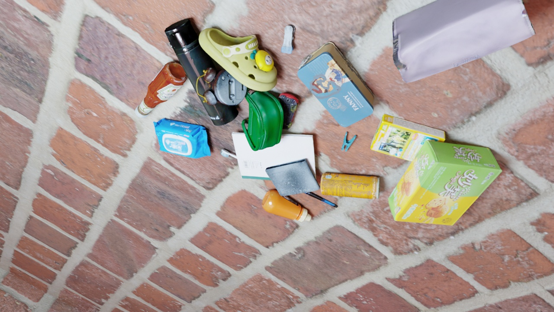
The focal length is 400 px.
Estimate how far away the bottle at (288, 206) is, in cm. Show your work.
Opposite edges: (266, 192), (310, 220)
Real size across the line of sight ~ 15.0 cm
Size in the image = sqrt((310 - 266)**2 + (220 - 192)**2) = 52 px
Distance from the camera = focal length * real size / size in the image = 400 * 15.0 / 52 = 115.4 cm
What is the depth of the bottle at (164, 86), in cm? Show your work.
Opposite edges: (180, 64), (139, 117)
Real size across the line of sight ~ 16.4 cm
Size in the image = sqrt((180 - 139)**2 + (117 - 64)**2) = 67 px
Distance from the camera = focal length * real size / size in the image = 400 * 16.4 / 67 = 97.9 cm
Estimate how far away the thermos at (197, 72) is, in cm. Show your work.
Opposite edges: (175, 22), (228, 122)
Real size across the line of sight ~ 26.0 cm
Size in the image = sqrt((228 - 175)**2 + (122 - 22)**2) = 113 px
Distance from the camera = focal length * real size / size in the image = 400 * 26.0 / 113 = 92.0 cm
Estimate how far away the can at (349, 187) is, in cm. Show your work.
Opposite edges: (320, 183), (379, 187)
Real size across the line of sight ~ 15.1 cm
Size in the image = sqrt((379 - 320)**2 + (187 - 183)**2) = 59 px
Distance from the camera = focal length * real size / size in the image = 400 * 15.1 / 59 = 102.4 cm
